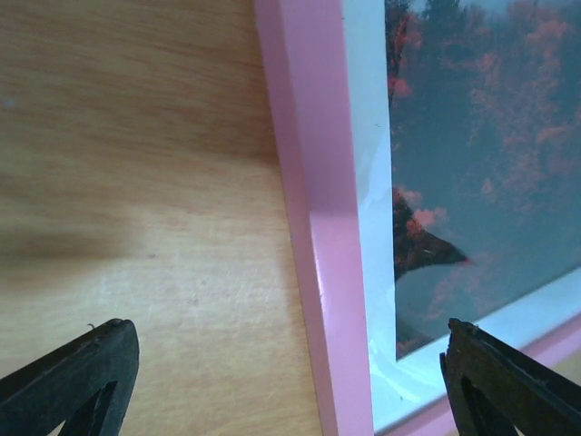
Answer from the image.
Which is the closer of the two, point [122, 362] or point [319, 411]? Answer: point [122, 362]
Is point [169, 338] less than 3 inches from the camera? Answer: no
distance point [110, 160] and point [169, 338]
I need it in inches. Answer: approximately 2.8 inches
